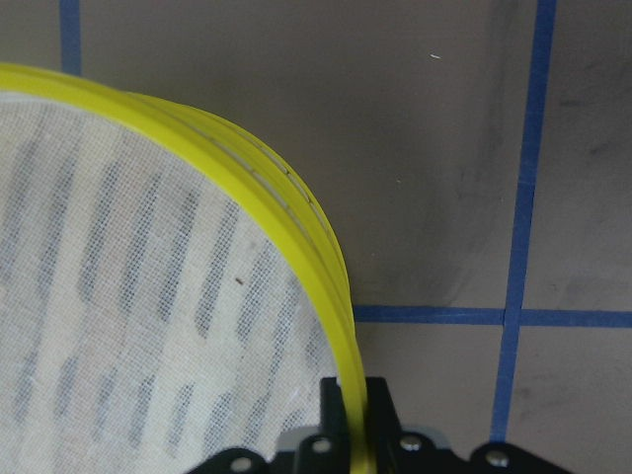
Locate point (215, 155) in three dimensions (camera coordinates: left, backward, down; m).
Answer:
(0.026, -0.113, -0.019)

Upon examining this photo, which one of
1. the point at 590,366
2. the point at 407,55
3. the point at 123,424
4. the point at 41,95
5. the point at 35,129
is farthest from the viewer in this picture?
the point at 590,366

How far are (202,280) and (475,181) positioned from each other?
0.158 metres

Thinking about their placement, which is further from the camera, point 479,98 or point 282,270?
point 479,98

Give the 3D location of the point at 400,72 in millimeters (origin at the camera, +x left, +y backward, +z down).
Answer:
(-40, -236, -83)

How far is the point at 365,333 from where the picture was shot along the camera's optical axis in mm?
261

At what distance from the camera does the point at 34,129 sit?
0.482 feet

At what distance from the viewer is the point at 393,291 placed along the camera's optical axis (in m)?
0.257

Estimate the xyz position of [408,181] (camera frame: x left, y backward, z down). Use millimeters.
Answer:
(-46, -246, -28)

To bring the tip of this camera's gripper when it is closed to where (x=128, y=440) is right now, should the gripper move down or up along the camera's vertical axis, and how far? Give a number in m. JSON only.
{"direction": "down", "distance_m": 0.019}

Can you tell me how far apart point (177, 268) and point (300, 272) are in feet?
0.205

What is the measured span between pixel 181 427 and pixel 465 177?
0.183 meters

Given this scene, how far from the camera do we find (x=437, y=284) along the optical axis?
0.843 ft

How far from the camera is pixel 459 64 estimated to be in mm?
236

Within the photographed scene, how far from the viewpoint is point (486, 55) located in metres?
0.235

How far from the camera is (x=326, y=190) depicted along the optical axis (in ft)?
0.805

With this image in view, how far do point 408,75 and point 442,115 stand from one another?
0.027 m

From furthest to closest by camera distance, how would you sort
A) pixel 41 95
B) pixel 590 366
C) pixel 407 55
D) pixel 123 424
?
pixel 590 366 → pixel 407 55 → pixel 123 424 → pixel 41 95

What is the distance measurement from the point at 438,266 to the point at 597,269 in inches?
3.59

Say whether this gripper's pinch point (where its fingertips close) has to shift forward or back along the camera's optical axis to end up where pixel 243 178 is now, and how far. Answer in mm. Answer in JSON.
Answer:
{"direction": "back", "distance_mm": 45}

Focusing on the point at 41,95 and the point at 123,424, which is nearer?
the point at 41,95

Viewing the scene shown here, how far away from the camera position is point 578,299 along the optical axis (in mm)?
261

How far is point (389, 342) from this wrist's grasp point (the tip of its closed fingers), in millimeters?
106

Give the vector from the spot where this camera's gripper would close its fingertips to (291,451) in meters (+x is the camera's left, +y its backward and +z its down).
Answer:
(0.019, 0.043, -0.004)

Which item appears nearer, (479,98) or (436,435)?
(436,435)

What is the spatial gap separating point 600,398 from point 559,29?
0.699 feet

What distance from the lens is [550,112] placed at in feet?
0.792
